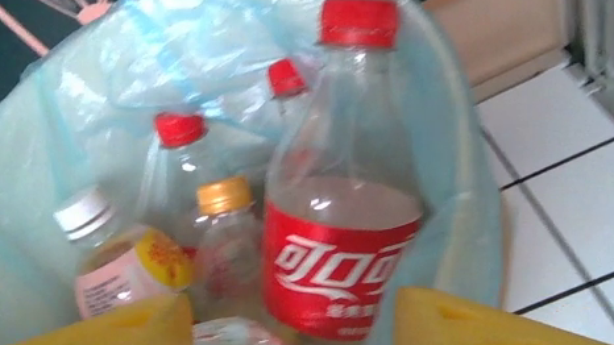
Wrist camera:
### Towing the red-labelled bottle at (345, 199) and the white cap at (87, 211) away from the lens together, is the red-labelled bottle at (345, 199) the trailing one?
yes

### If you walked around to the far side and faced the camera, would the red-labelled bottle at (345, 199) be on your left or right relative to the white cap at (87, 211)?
left

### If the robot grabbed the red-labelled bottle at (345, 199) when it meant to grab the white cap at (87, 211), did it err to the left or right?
right

